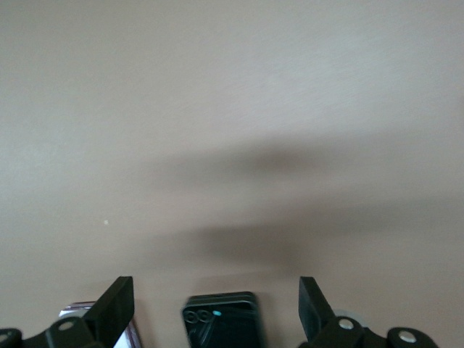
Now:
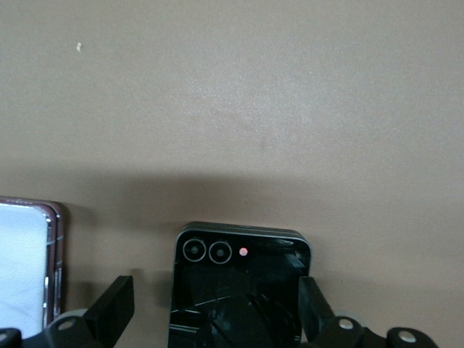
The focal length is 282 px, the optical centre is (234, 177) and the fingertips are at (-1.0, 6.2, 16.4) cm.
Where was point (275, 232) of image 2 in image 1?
[234, 297]
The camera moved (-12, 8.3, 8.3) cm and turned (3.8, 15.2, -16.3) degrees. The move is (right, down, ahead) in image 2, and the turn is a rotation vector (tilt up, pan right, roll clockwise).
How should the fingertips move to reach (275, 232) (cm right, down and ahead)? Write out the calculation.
In image 1: (234, 297)
Lens distortion: small
Without the rotation = (234, 297) rotated by (-3.8, -15.2, 16.3) degrees = (117, 310)
Parallax in x = 117 − 275 = -158 px
Pixels from centre = 117 − 234 = -117 px
Depth = (focal length × move right − pixels from centre × move ahead) / parallax = (282 × (-12) − (-117) × 8.3) / (-158) = (-3384 − (-971.1)) / (-158) = -2412.9 / (-158) = 15.3 cm
Right of the camera = (x − centre x) × depth / focal length = (275 − 234) × 15.3 / 282 = 2.2 cm
Down from the camera = (y − centre y) × depth / focal length = (232 − 177) × 15.3 / 282 = 3.0 cm
Offset = (right, down, depth) − fingertips = (2.2, 3.0, 15.3) − (-1.0, 6.2, 16.4) = (3.2, -3.2, -1.1) cm
Between the fingers? no
